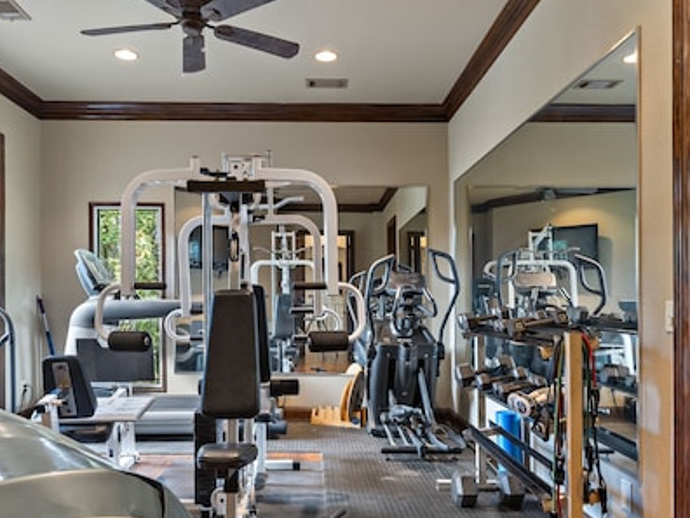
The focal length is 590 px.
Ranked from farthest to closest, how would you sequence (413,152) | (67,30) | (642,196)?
1. (413,152)
2. (67,30)
3. (642,196)

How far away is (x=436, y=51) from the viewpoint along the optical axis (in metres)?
4.59

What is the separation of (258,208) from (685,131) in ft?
8.45

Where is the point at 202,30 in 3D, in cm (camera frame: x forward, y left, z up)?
(375, 89, 141)

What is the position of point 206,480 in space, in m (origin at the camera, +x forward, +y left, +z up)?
(3.02, 0.73, -1.17)

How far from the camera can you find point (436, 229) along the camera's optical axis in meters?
5.76

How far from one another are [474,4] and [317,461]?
318 centimetres

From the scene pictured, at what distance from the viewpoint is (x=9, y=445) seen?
0.68 meters

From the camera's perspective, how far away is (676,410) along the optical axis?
213cm

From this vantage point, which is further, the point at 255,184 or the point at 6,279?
the point at 6,279

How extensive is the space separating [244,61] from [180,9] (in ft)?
4.20

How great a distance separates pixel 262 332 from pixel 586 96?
78.7 inches

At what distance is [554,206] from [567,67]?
745mm

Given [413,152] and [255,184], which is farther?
[413,152]

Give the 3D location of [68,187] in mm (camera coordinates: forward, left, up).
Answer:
(5610, 2657, 682)

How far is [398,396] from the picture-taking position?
4.43 m

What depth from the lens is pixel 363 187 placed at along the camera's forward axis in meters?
5.81

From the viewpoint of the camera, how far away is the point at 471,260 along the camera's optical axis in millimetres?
5043

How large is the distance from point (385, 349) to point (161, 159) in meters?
2.91

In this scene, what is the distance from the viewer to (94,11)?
382 cm

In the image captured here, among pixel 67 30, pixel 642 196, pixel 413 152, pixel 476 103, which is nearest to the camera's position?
pixel 642 196

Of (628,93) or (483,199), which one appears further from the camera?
(483,199)

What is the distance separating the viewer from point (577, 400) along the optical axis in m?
2.32
